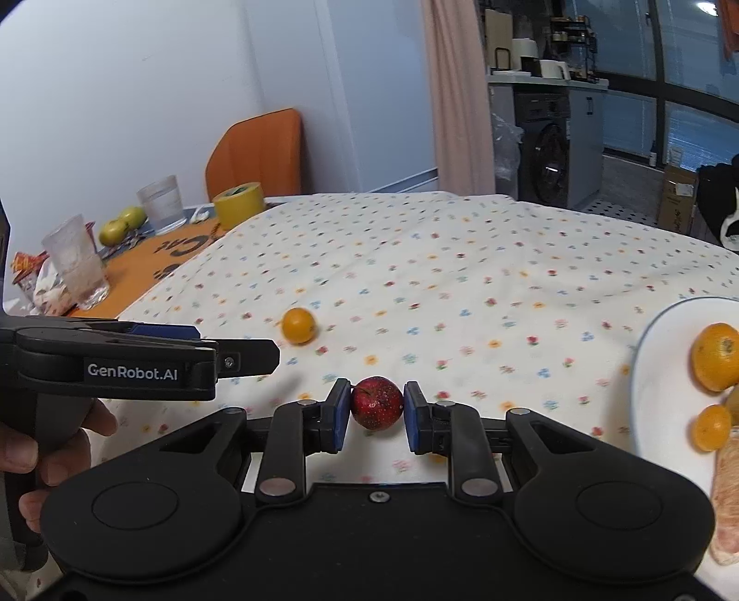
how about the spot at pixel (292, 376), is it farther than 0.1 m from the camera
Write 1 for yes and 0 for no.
1
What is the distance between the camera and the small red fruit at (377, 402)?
The small red fruit at (377, 402) sits about 0.131 m away.
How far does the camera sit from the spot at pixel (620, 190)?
Somewhere near 2.008 m.
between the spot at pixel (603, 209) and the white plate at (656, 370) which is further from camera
Probably the spot at pixel (603, 209).
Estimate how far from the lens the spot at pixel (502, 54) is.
About 1.203 m from the camera.
